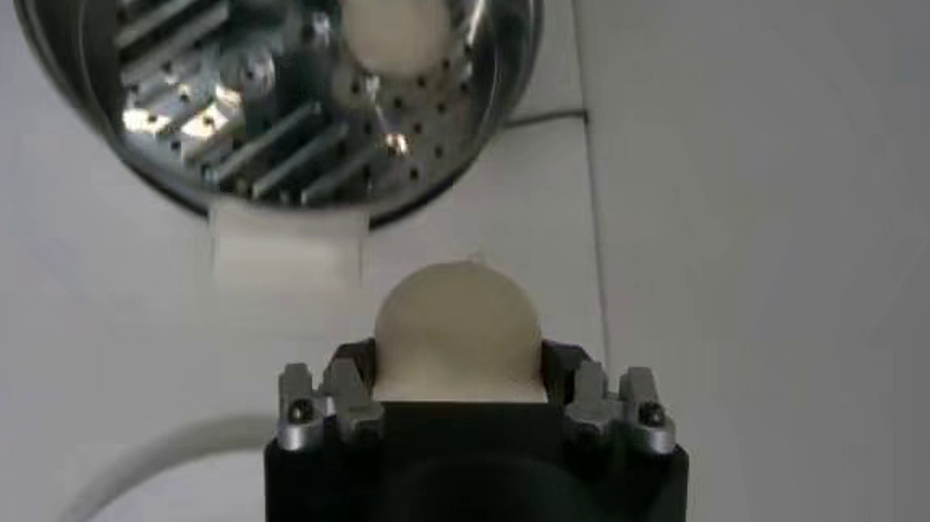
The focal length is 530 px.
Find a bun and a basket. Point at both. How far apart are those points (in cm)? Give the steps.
Bun: pixel (453, 332), depth ~ 21.2 cm
Basket: pixel (274, 65), depth ~ 36.7 cm
Difference across the image ~ 19.5 cm
Depth difference = 36.7 - 21.2 = 15.5 cm
Total distance = sqrt(difference across the image**2 + depth difference**2) = sqrt(19.5**2 + 15.5**2) = 24.9 cm
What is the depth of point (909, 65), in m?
0.266
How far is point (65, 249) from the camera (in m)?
0.441
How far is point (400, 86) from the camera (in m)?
0.381
